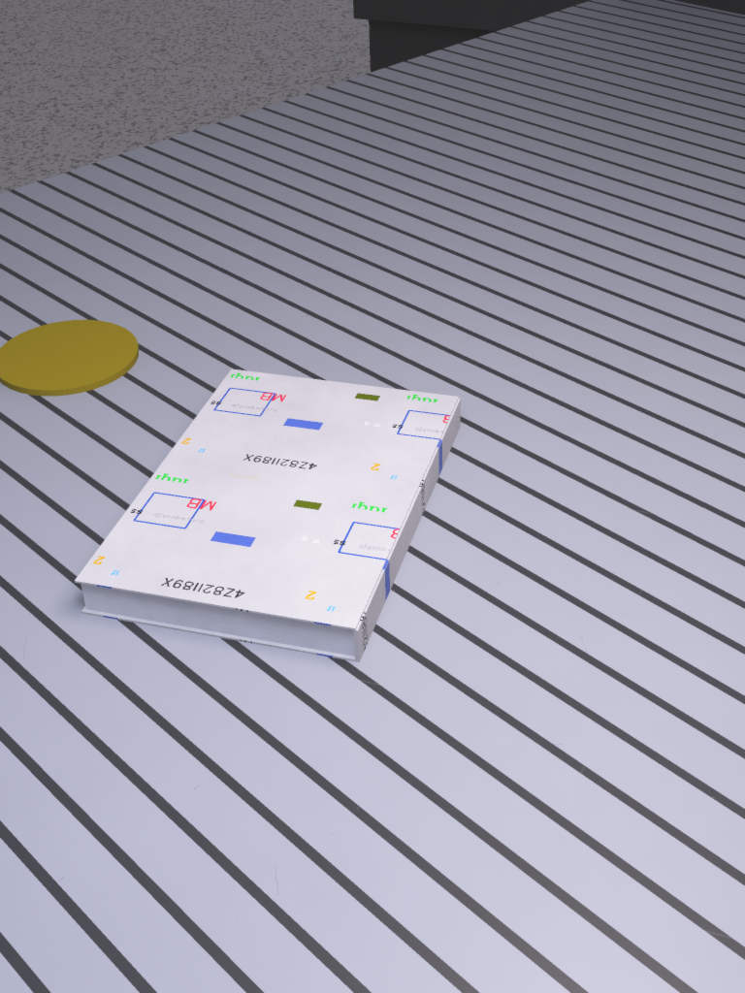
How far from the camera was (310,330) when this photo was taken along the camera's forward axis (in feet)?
2.590

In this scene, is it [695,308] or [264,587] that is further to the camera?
[695,308]

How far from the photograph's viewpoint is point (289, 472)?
63.0 centimetres

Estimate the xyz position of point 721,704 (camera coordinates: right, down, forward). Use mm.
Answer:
(142, 85, 519)

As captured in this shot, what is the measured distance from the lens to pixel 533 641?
1.815 feet

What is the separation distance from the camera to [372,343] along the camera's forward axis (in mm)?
773

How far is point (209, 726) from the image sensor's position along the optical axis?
1.699ft

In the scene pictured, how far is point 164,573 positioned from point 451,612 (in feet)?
0.424

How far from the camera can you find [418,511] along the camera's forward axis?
2.033 ft

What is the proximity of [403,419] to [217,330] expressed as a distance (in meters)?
0.180

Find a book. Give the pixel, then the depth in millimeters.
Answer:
[278, 514], 602 millimeters

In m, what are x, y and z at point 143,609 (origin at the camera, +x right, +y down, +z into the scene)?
(-0.102, 0.050, 0.568)

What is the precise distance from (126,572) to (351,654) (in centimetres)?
10.9

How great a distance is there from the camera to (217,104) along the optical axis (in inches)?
131.37

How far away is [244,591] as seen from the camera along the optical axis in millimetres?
557

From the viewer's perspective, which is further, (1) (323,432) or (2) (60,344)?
(2) (60,344)

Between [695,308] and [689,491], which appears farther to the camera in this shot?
[695,308]

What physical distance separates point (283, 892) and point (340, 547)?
17.5cm
